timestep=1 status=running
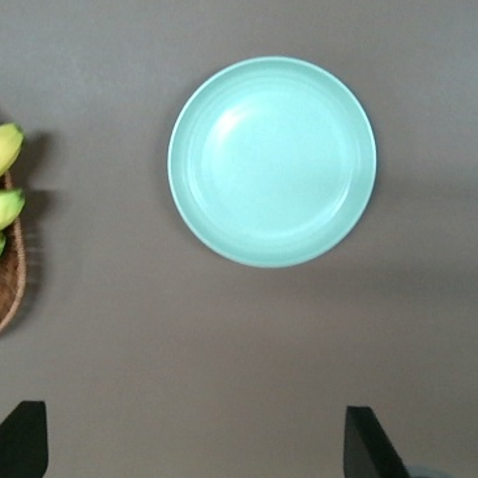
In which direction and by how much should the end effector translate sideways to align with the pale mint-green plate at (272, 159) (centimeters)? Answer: right: 5.3
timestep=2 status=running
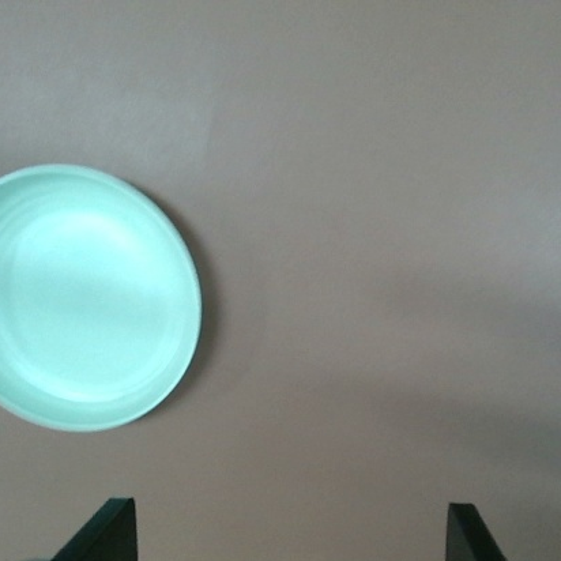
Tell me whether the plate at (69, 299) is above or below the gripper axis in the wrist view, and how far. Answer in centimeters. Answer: up: 6.7
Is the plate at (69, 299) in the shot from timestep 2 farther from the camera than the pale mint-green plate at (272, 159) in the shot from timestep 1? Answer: nope
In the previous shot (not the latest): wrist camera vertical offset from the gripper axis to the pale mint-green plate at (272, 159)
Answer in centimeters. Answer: up: 11.5
